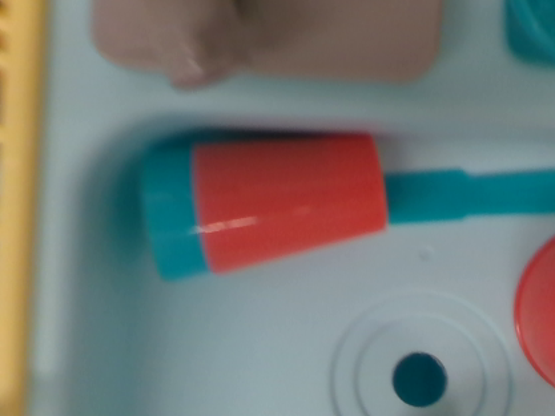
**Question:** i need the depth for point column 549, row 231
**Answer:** Approx. 26 centimetres.

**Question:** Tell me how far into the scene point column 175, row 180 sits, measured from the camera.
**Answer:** Approx. 23 centimetres.

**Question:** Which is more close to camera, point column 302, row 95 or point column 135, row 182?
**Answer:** Point column 302, row 95.

